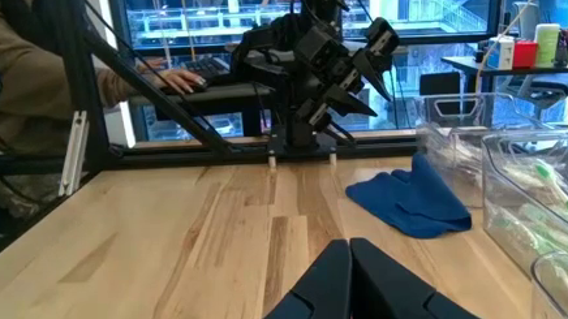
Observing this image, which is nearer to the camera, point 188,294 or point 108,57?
point 188,294

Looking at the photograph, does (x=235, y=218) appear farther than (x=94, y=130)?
No

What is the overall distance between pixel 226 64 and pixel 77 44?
71.6 cm

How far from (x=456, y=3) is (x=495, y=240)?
3505 mm

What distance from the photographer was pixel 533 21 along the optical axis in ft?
9.350

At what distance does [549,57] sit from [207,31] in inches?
100.28

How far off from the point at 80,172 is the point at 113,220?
187 millimetres

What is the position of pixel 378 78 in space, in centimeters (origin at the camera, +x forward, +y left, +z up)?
(58.1, -13.1, 11.1)

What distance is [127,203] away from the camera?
2.032 feet

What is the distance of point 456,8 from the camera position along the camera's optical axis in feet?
11.334

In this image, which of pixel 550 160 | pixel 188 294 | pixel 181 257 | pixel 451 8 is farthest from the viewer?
pixel 451 8

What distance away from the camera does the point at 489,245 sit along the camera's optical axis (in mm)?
445

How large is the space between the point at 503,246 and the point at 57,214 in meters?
0.570

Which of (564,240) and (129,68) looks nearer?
(564,240)

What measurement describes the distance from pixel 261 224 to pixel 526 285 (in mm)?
303

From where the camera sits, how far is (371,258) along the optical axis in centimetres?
8.8

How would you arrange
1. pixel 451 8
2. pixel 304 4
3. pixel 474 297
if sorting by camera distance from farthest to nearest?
pixel 451 8 → pixel 304 4 → pixel 474 297

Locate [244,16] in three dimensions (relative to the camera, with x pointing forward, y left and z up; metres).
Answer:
(3.569, 0.316, 1.172)

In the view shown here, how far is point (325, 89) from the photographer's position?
604mm

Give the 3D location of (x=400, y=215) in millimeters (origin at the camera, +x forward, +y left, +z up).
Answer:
(526, -149, -71)

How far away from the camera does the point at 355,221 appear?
0.520 metres

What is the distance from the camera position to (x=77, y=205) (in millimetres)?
630

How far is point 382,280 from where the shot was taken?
7.7cm
